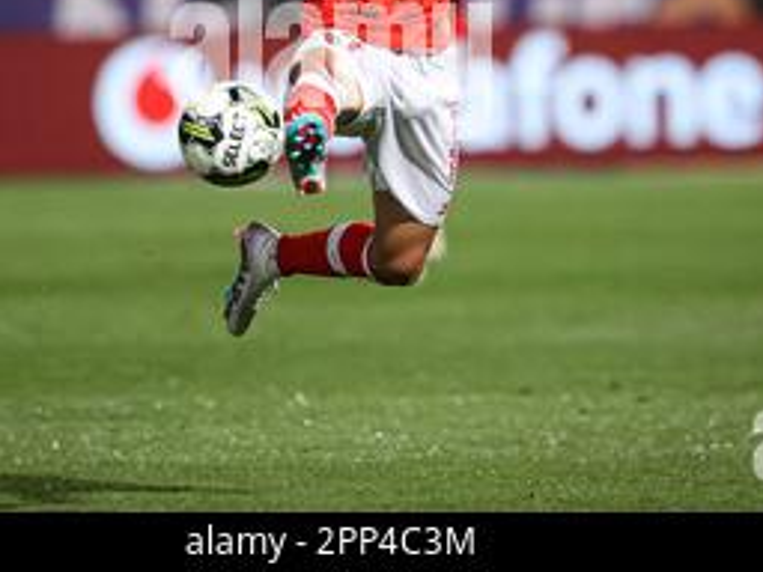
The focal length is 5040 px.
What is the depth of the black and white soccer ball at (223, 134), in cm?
1391.4
